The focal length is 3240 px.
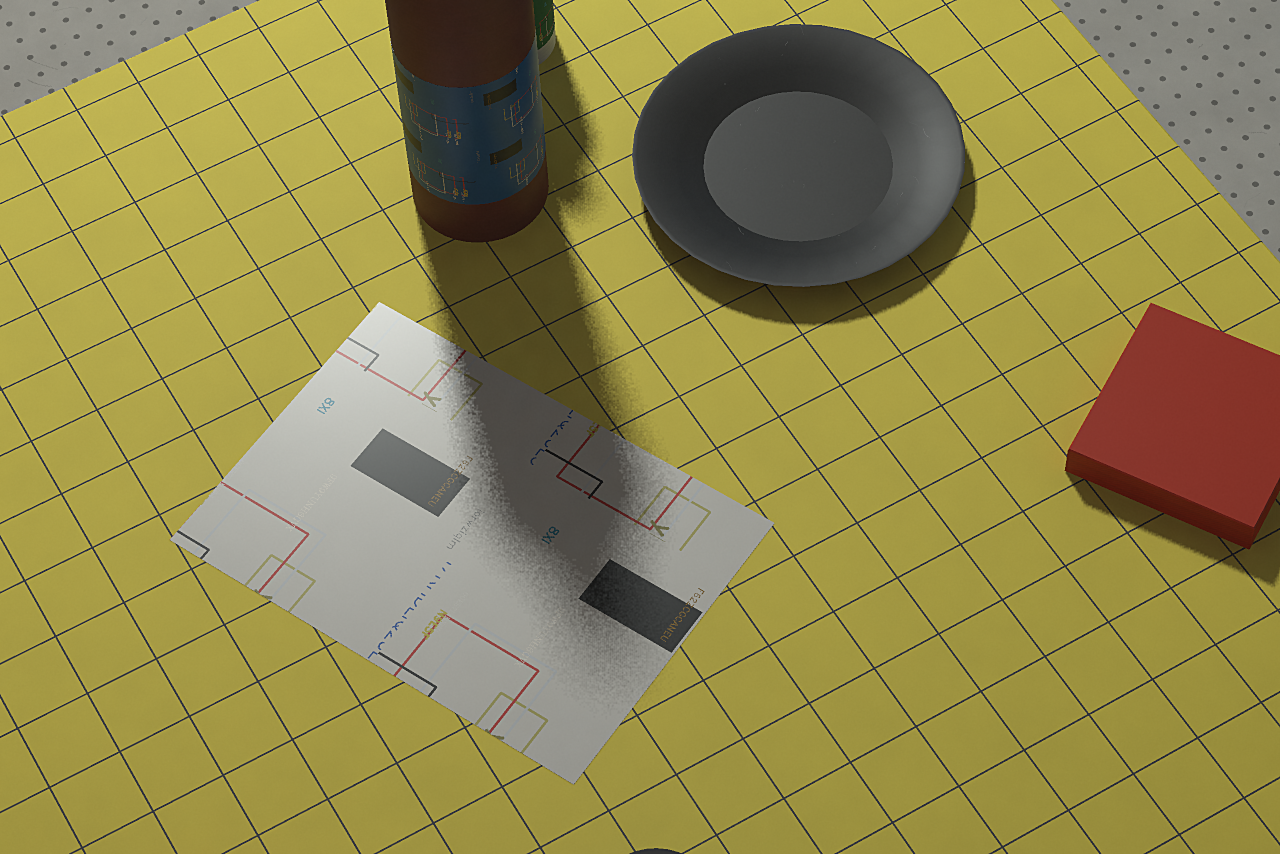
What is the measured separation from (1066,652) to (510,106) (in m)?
0.468

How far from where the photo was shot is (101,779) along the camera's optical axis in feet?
6.111

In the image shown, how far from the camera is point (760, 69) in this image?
2.124 metres

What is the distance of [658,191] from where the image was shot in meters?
2.065

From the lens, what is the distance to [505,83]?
194.7cm

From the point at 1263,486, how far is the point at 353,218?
60.0 centimetres

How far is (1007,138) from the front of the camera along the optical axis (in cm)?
210.0

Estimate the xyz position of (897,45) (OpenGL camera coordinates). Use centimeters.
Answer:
(17.0, 25.2, -214.6)

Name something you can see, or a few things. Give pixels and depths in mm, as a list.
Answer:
- plate (798, 155): 2092 mm
- box (1188, 427): 1945 mm

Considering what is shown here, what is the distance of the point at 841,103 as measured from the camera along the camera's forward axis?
211.5 cm

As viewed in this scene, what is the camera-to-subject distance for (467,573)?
193.1cm

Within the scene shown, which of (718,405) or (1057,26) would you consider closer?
(718,405)

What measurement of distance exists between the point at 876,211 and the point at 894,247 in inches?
1.56

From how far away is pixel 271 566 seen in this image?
1.938 m

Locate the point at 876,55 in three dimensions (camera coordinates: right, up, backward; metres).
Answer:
(0.155, 0.243, -2.121)

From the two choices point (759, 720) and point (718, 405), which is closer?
point (759, 720)

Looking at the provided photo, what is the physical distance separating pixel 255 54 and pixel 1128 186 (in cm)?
58.2
